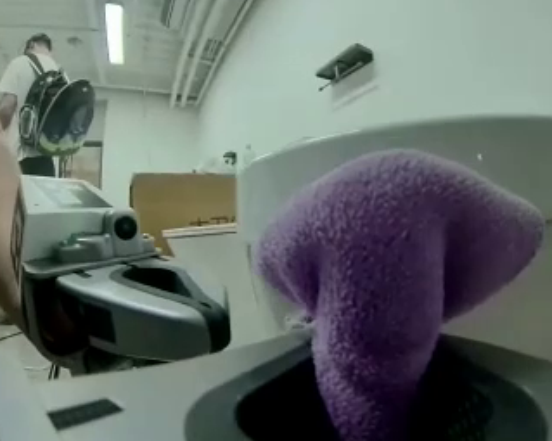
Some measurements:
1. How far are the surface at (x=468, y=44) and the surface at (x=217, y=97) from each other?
About 3.03 meters.
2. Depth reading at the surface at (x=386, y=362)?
About 0.07 meters.
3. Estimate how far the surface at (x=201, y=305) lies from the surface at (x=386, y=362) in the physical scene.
About 0.10 meters.
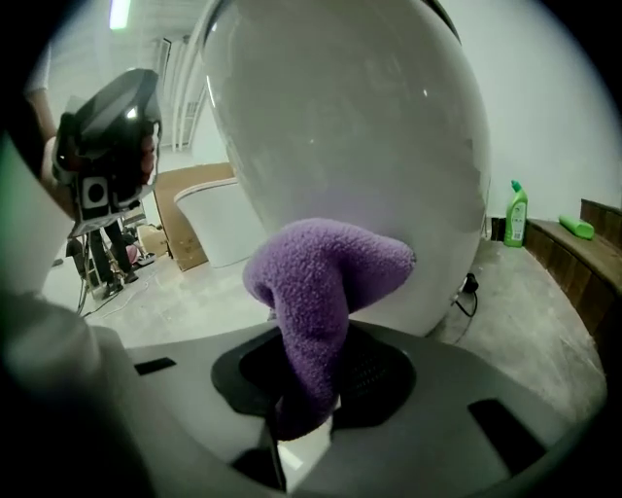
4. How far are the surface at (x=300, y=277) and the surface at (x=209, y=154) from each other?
About 2.75 meters.
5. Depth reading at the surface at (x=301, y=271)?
About 0.07 meters.
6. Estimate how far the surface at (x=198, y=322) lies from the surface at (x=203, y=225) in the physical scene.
About 0.47 meters.
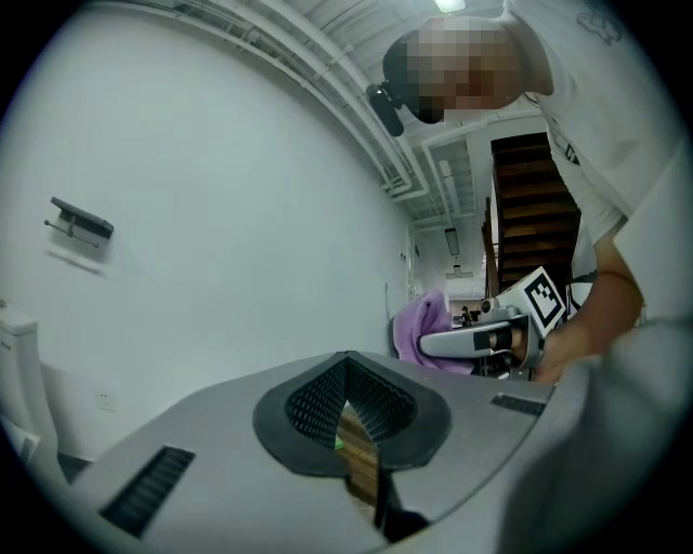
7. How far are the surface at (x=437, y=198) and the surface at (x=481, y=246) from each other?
About 1.97 meters.
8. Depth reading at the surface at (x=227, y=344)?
About 0.57 meters.
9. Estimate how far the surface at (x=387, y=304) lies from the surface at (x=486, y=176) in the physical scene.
About 1.98 meters.
